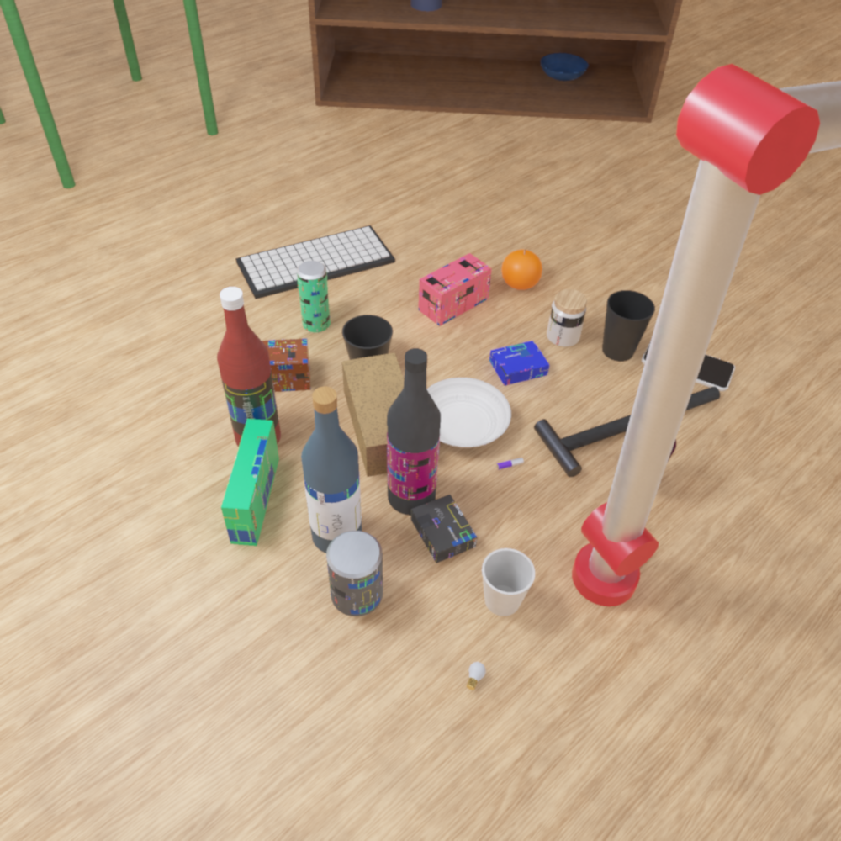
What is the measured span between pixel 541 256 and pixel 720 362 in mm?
440

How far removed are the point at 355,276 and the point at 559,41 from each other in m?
1.128

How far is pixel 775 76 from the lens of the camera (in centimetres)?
229.1

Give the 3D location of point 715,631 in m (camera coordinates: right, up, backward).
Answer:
(0.411, -0.294, -1.104)

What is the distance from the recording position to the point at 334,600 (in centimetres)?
109.3

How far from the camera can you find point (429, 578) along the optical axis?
3.765 feet

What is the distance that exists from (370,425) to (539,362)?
0.358 meters

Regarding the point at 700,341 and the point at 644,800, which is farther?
the point at 644,800

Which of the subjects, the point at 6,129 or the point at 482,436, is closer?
the point at 482,436

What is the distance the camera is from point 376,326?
4.667ft

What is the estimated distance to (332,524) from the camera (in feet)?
3.643

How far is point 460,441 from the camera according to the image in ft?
4.325

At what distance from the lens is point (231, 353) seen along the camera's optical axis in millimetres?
1145

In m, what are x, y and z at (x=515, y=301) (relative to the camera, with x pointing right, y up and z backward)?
(0.188, 0.237, -1.574)

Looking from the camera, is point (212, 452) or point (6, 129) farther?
point (6, 129)

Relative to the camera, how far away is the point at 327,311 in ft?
4.826

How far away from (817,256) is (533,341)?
0.724 meters
